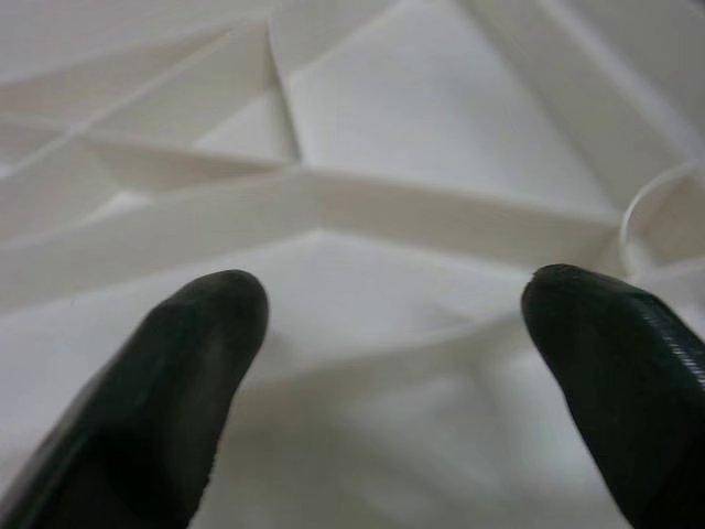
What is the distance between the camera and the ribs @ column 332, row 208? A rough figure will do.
6 inches
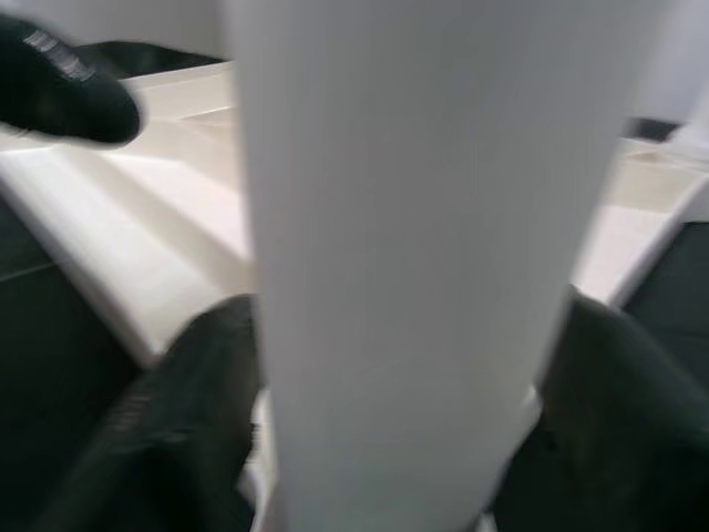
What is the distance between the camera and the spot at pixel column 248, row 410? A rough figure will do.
3 inches
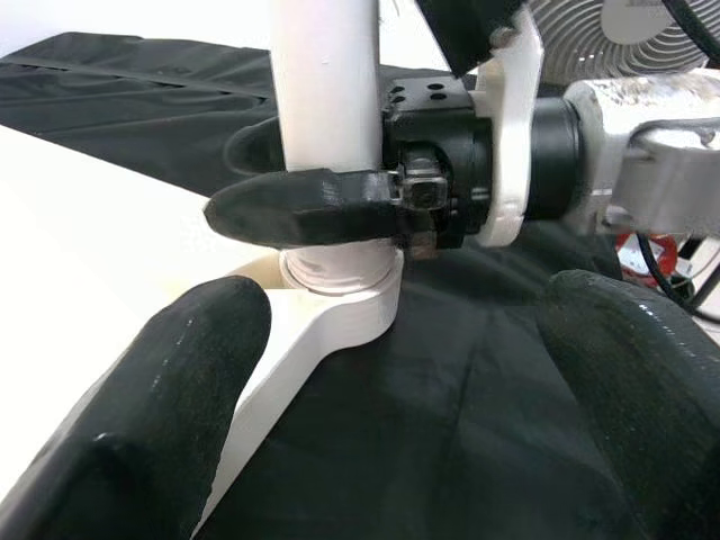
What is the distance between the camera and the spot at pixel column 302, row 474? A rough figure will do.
7 inches
